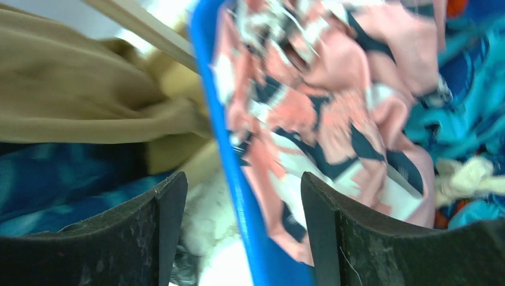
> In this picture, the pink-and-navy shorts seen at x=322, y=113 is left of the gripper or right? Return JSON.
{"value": "right"}
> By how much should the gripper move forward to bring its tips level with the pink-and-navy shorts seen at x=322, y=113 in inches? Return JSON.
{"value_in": 3.4}
